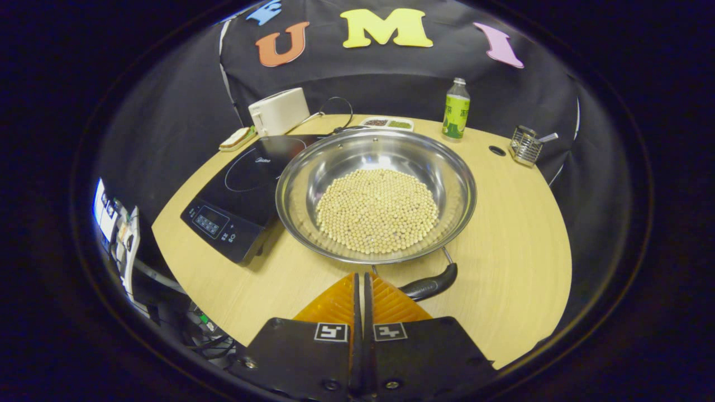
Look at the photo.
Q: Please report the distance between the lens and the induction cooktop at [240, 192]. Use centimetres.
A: around 25.9 cm
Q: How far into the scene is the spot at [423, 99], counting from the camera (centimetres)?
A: around 56.5 cm
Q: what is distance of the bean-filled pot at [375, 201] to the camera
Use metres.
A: around 0.280 m
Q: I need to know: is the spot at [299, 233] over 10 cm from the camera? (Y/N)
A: Y
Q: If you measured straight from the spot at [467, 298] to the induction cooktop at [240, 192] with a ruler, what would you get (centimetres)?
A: around 38.7 cm
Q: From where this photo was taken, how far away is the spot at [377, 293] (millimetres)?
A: around 110 mm
